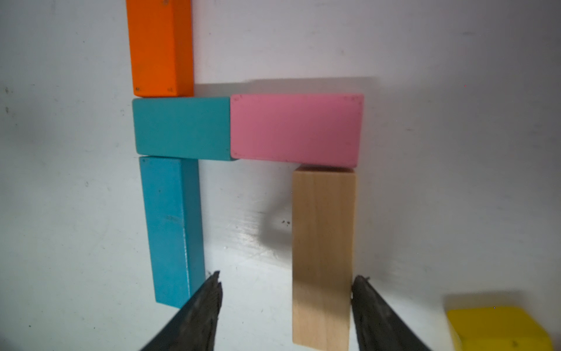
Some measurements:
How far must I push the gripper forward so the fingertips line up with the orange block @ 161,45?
5.1 cm more.
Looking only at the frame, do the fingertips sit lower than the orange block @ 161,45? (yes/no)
Yes.
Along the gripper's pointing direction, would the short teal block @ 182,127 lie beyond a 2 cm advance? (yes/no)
yes
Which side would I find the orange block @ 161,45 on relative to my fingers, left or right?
From what I can see, left.
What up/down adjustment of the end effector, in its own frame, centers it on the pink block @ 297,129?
The up/down offset of the pink block @ 297,129 from the tool axis, in the end effector's frame, is 6.5 cm up.
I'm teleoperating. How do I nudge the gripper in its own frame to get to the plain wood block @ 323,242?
The fingertips will meet the plain wood block @ 323,242 after a gripper-frame move of 1.5 cm to the right, 2.1 cm up and 0.7 cm forward.
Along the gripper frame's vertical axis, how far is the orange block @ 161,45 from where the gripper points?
The up/down move of the end effector in its own frame that lines it up with the orange block @ 161,45 is 9.8 cm up.
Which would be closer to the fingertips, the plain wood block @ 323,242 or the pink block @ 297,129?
The nearer one: the plain wood block.
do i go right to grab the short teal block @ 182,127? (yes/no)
no
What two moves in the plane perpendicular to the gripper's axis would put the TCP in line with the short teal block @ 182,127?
You'd move 5.6 cm to the left and 6.3 cm up.
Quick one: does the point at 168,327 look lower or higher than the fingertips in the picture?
The point at 168,327 is lower in the picture.
